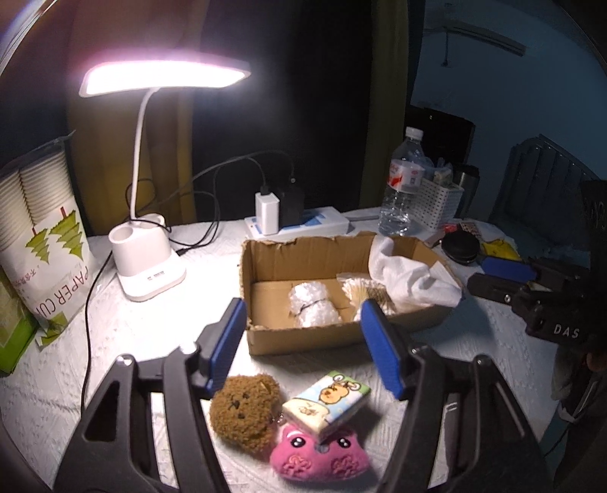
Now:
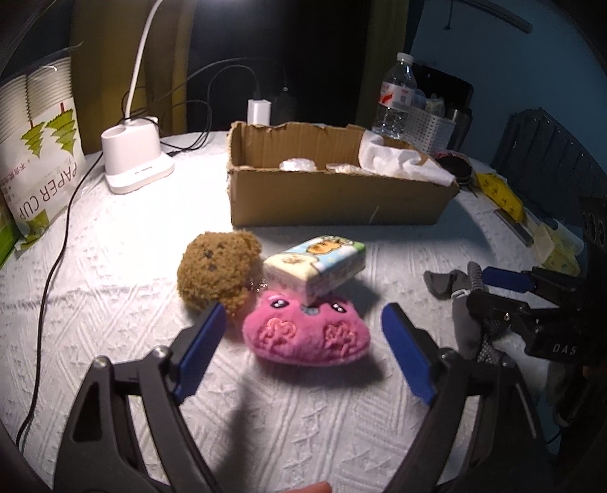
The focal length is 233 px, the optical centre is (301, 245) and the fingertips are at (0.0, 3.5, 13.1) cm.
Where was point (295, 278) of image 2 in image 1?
[310, 428]
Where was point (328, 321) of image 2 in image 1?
[335, 457]
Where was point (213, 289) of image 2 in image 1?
[243, 434]
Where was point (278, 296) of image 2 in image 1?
[296, 433]
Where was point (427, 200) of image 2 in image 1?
[433, 314]
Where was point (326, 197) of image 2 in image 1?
[337, 336]
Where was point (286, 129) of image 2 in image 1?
[296, 244]
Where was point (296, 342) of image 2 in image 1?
[311, 472]
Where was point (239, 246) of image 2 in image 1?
[261, 394]
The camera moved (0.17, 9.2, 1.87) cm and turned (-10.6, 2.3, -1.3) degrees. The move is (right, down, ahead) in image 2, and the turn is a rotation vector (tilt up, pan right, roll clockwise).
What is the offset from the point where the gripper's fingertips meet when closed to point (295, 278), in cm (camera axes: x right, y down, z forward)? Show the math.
Same point in image 1: (310, 428)
Lens distortion: too large to triangulate
Estimated depth ~ 14.0 cm
Right of the camera = (x - centre x) * depth / focal length = (295 - 301) * 14.0 / 233 = -0.4 cm
Down from the camera = (y - centre y) * depth / focal length = (278 - 245) * 14.0 / 233 = 2.0 cm
Offset = (right, down, depth) - fingertips = (-0.4, 2.0, 14.0) - (0.0, 3.5, 13.1) = (-0.4, -1.5, 0.9) cm
Would the fingertips close on that exact spot? maybe
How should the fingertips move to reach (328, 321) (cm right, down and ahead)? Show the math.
Same point in image 1: (335, 457)
Lens distortion: too large to triangulate
Estimated depth ~ 12.7 cm
Right of the camera ~ 1.6 cm
Down from the camera ~ 4.4 cm
Offset = (right, down, depth) - fingertips = (1.6, 4.4, 12.7) - (0.0, 3.5, 13.1) = (1.6, 0.9, -0.4) cm
Would the fingertips close on that exact spot? yes
